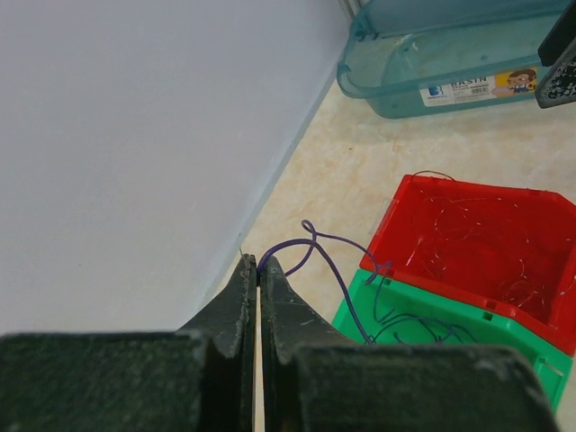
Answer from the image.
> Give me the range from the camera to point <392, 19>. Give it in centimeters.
70.2 cm
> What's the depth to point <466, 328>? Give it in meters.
0.354 m
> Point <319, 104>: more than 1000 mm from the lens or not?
no
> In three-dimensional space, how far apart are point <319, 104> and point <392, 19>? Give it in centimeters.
19.6 cm
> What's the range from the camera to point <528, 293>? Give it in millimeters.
383 mm
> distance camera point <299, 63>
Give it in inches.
27.3 in
